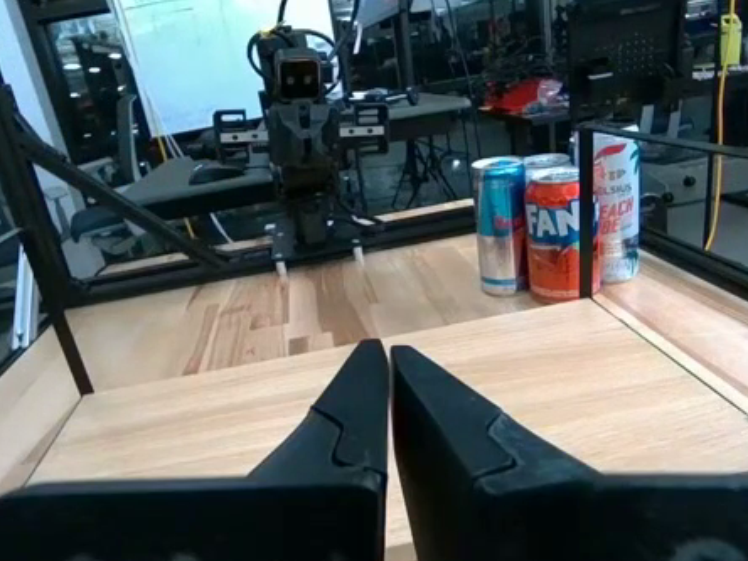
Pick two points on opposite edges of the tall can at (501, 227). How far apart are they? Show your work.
True size ≈ 14.0 cm
Opposite edges: (497, 159), (506, 295)
Size in pixels = √((506 - 497)² + (295 - 159)²) = 136 px
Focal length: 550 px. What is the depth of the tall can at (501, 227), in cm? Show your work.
Depth = focal length × true size / size in pixels = 550 × 14.0 / 136 = 56.6 cm
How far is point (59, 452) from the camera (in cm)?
35.4
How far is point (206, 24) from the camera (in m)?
2.979
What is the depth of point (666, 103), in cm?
235.2
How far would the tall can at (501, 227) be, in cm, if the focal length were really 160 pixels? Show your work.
Depth = focal length × true size / size in pixels = 160 × 14.0 / 136 = 16.5 cm
